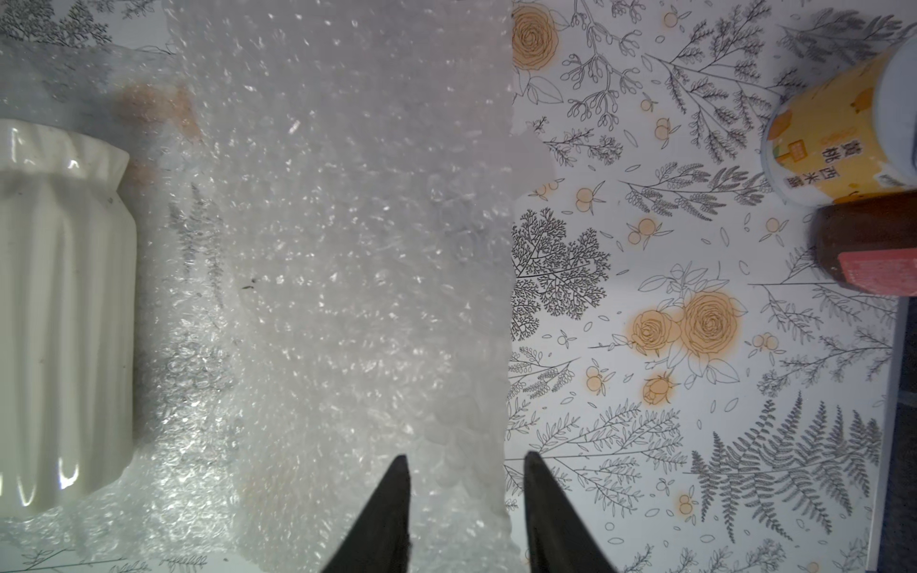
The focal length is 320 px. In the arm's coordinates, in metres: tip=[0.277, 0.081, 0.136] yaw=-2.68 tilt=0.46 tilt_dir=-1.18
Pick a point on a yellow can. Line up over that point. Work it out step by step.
Yellow can: at (838, 136)
Going straight down, the gripper lands at: (458, 367)
Offset right in the picture ≈ 0.212 m
Offset up in the picture ≈ 0.131 m
Picture right, in the arm's axes = (cos(yaw), sin(yaw)) = (cos(-2.68), sin(-2.68)) = (-0.895, -0.445)
Picture up, in the arm's axes = (-sin(yaw), cos(yaw)) = (0.445, -0.895)
Move = offset right · picture right + offset up · picture up = 0.212 · (-0.895, -0.445) + 0.131 · (0.445, -0.895) = (-0.131, -0.212) m
Goal = tip + move = (0.277, 0.081) + (-0.131, -0.212) = (0.146, -0.131) m
Distance to move = √((-0.131)² + (-0.212)²) = 0.249 m
Lined up to begin with (within 0.02 m)? 0.249 ≥ 0.02, so no
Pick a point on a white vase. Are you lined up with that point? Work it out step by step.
White vase: at (84, 221)
Going straight down, the gripper lands at: (458, 367)
Offset right in the picture ≈ -0.233 m
Offset up in the picture ≈ 0.088 m
Picture right, in the arm's axes = (cos(yaw), sin(yaw)) = (cos(-2.68), sin(-2.68)) = (-0.895, -0.445)
Picture up, in the arm's axes = (-sin(yaw), cos(yaw)) = (0.445, -0.895)
Move = offset right · picture right + offset up · picture up = -0.233 · (-0.895, -0.445) + 0.088 · (0.445, -0.895) = (0.248, 0.025) m
Goal = tip + move = (0.277, 0.081) + (0.248, 0.025) = (0.525, 0.106) m
Distance to move = √(0.248² + 0.025²) = 0.249 m
Lined up (within 0.02 m)? 0.249 ≥ 0.02, so no
